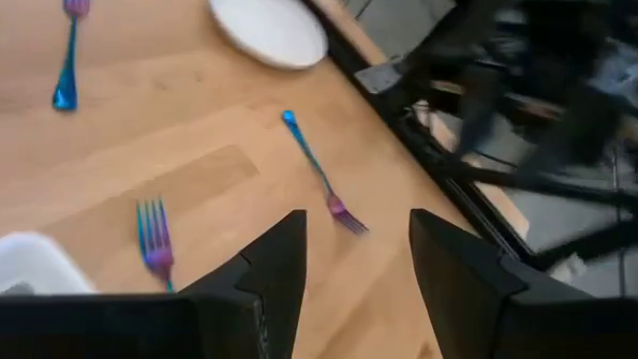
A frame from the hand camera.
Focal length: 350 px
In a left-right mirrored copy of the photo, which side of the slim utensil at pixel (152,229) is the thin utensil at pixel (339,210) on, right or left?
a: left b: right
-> a: left
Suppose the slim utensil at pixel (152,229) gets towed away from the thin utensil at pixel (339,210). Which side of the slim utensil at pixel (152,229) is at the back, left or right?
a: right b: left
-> a: right
